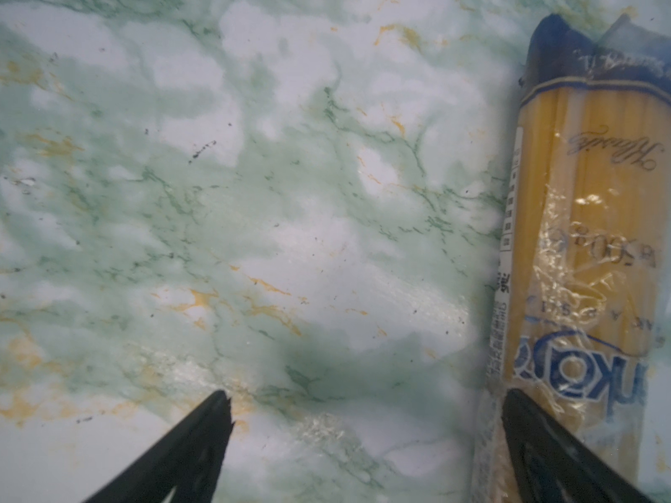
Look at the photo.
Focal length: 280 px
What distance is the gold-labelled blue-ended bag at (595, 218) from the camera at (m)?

The depth is 0.095 metres.

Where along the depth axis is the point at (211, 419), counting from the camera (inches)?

Close to 3.3 inches.

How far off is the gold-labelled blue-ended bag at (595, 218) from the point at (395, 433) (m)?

Just about 0.118 metres.

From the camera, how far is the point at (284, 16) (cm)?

The depth is 13.4 centimetres.

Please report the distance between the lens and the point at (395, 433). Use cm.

Depth: 12.9 centimetres.

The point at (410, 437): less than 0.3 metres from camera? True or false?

true

